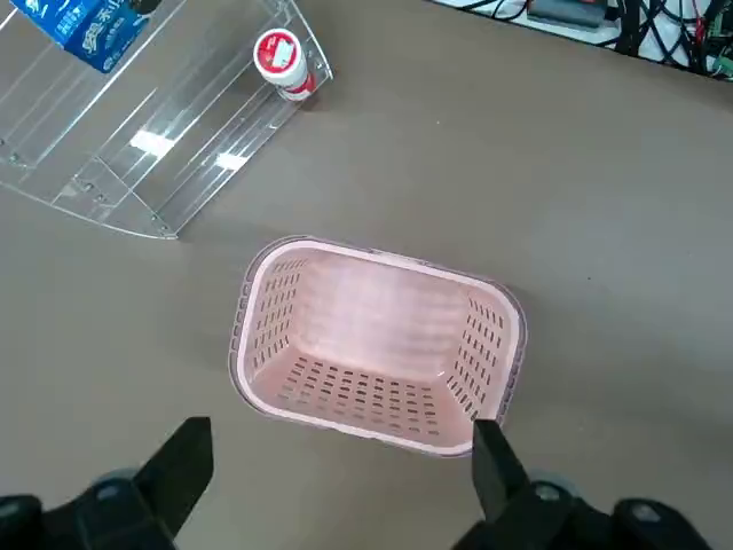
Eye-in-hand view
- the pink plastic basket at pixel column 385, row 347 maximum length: 297 mm
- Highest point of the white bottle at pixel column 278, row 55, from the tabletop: 121 mm
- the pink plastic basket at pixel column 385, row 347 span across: 200 mm
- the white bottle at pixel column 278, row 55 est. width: 50 mm
